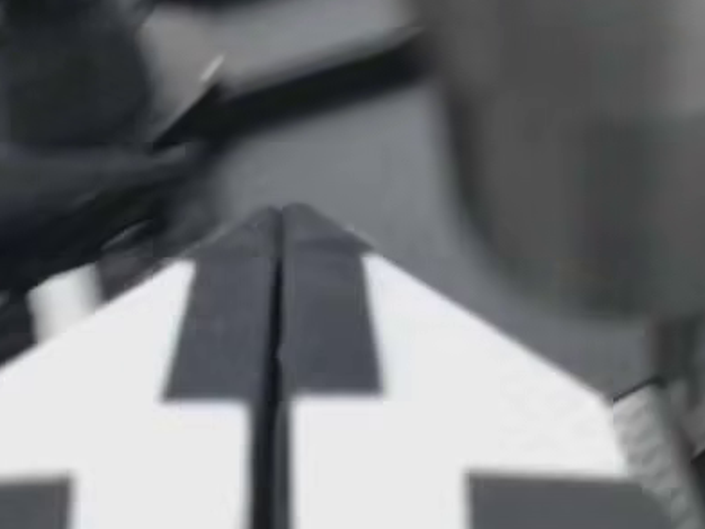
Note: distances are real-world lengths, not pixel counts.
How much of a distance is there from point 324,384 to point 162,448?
13mm

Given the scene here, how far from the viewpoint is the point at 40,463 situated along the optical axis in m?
0.07

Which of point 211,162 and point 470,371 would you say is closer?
point 470,371

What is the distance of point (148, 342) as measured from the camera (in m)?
0.08

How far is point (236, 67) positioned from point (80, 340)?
637mm

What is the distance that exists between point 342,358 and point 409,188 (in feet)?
1.71

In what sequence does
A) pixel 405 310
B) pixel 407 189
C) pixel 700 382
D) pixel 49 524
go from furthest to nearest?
pixel 407 189 > pixel 700 382 > pixel 405 310 > pixel 49 524

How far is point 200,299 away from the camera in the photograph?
0.284 ft

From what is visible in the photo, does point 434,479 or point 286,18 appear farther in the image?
point 286,18

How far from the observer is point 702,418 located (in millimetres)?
393

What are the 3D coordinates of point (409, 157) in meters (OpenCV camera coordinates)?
(0.030, -0.058, 0.619)

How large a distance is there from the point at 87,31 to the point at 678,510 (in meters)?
0.37

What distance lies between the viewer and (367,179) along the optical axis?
1.998 ft

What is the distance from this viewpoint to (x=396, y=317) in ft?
0.28

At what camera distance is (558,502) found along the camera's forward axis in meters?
0.06

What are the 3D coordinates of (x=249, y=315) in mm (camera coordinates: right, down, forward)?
(-8, 4, 85)

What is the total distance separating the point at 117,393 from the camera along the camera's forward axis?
0.07 metres

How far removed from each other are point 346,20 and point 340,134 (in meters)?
0.12

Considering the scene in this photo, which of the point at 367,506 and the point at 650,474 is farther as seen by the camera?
the point at 650,474

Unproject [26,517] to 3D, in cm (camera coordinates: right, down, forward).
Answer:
(-1.8, 1.4, 6.2)

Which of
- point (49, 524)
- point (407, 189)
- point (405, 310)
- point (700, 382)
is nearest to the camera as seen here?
point (49, 524)

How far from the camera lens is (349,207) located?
59.3cm

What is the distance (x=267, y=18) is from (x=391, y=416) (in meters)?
0.70
